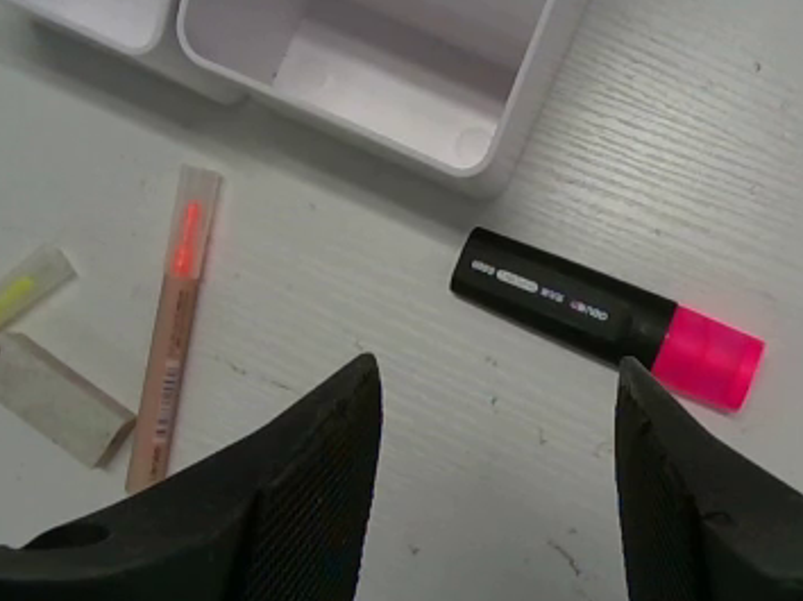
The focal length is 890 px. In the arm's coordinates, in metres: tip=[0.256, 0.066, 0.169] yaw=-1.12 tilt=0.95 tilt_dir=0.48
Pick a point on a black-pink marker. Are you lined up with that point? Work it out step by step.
Black-pink marker: at (604, 318)
Going straight down, the gripper lands at: (532, 353)
Error right in the picture ≈ 0.025 m
Error up in the picture ≈ 0.012 m
Picture right, in the arm's axes = (cos(yaw), sin(yaw)) = (cos(-1.12), sin(-1.12)) = (0.436, -0.900)
Picture up, in the arm's axes = (-sin(yaw), cos(yaw)) = (0.900, 0.436)
Move = error right × picture right + error up × picture up = 0.025 × (0.436, -0.900) + 0.012 × (0.900, 0.436) = (0.022, -0.017) m
Target = tip + move = (0.256, 0.066) + (0.022, -0.017) = (0.278, 0.049) m
Length of the move = √(0.022² + (-0.017)²) = 0.028 m
Lined up (within 0.02 m)? 0.028 ≥ 0.02, so no
